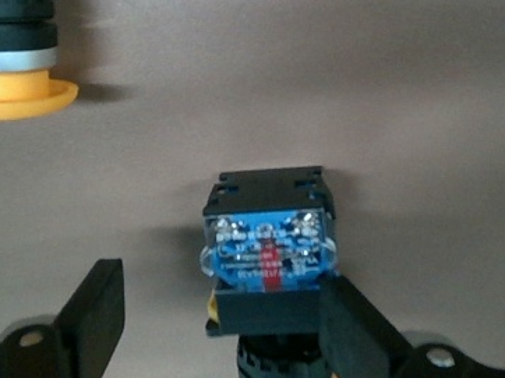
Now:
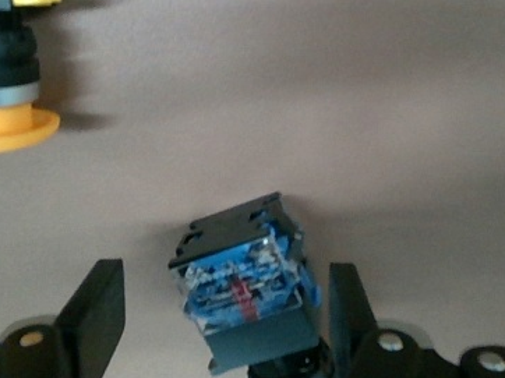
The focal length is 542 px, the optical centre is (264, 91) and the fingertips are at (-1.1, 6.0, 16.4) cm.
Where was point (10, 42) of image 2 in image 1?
[28, 2]
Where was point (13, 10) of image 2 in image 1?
out of view
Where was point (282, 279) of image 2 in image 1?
[318, 256]
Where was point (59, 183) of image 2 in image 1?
[75, 158]
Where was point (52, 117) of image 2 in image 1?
[69, 86]
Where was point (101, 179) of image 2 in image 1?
[119, 154]
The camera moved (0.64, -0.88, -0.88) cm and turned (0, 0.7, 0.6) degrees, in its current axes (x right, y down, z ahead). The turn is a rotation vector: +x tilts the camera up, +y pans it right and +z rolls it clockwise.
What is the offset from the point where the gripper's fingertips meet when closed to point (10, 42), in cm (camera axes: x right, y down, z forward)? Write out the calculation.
In image 1: (28, 2)
Lens distortion: small
Without the rotation = (28, 2) rotated by (0, -0.7, -0.6) degrees = (19, 4)
Shift in y = 4 - 42 = -38 px
Pixels from centre = 4 - 91 = -87 px
Depth = (focal length * move down - pixels from centre * move ahead) / shift = (542 * (-0.88) - (-87) * (-0.88)) / (-38) = (-476.96 - 76.56) / (-38) = -553.52 / (-38) = 14.6 cm
Right of the camera = (x - centre x) * depth / focal length = (10 - 264) * 14.6 / 542 = -6.8 cm
Down from the camera = (y - centre y) * depth / focal length = (42 - 91) * 14.6 / 542 = -1.3 cm
From the fingertips = (right, down, depth) - fingertips = (-6.8, -1.3, 14.6) - (-1.1, 6.0, 16.4) = (-5.7, -7.3, -1.8) cm
Between the fingers? no
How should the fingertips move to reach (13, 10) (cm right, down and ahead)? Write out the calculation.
In image 1: out of view, so can't triangulate
Depth: about 14.8 cm
Right of the camera = (x - centre x) * depth / focal length = (13 - 264) * 14.8 / 542 = -6.9 cm
Down from the camera = (y - centre y) * depth / focal length = (10 - 91) * 14.8 / 542 = -2.2 cm
From the fingertips = (right, down, depth) - fingertips = (-6.9, -2.2, 14.8) - (-1.1, 6.0, 16.4) = (-5.8, -8.2, -1.6) cm
Between the fingers? no
